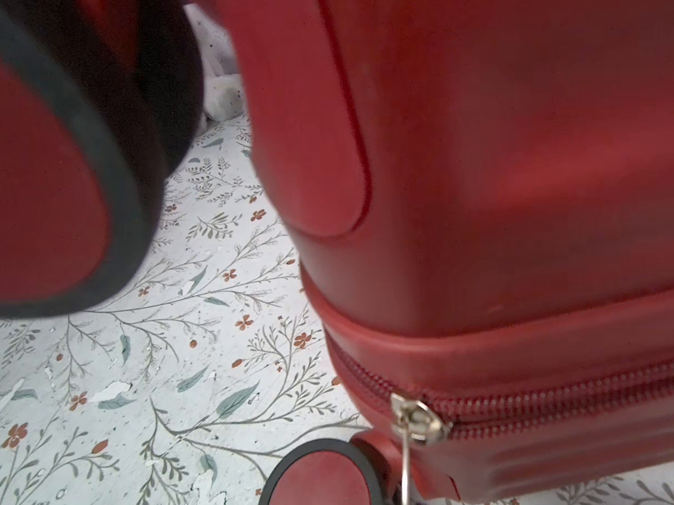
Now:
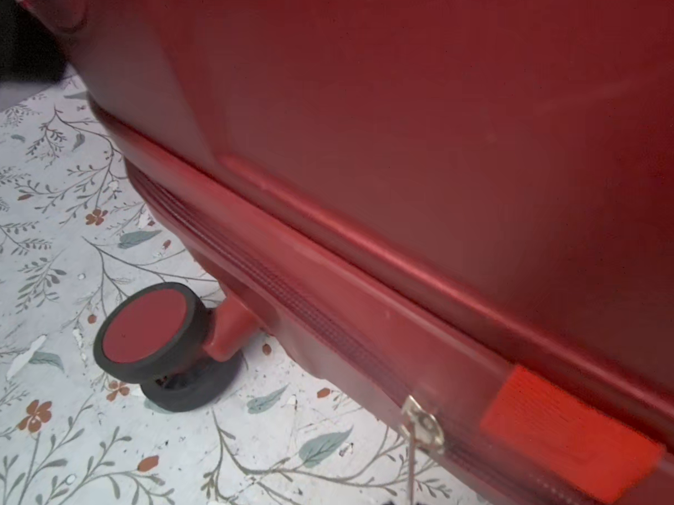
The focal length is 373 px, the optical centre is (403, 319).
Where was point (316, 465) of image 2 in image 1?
[229, 416]
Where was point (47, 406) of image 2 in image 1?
[24, 426]
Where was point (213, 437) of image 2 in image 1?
[150, 416]
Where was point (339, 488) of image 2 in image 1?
[247, 427]
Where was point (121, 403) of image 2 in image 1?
[80, 410]
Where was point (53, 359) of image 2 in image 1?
[29, 393]
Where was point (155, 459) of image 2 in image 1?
[105, 442]
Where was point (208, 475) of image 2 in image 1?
[145, 443]
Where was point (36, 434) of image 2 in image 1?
[15, 448]
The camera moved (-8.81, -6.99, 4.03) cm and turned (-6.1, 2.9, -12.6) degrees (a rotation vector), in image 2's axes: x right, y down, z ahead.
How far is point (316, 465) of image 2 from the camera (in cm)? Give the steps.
In image 1: (229, 416)
Lens distortion: small, but non-square pixels can throw off triangulation
Depth ≈ 20.7 cm
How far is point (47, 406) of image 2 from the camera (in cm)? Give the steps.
In image 1: (24, 426)
Lens distortion: small
Corrected for the turn = (24, 426) rotated by (6.1, -2.9, 12.6) degrees = (-22, 299)
Shift in y = 299 - 406 = -107 px
Pixels from centre = 299 - 319 = -20 px
Depth = (focal length · move down - pixels from centre · move ahead) / shift = (373 · (-6.99) - (-20) · 4.03) / (-107) = (-2607.27 - (-80.6)) / (-107) = -2526.67 / (-107) = 23.6 cm
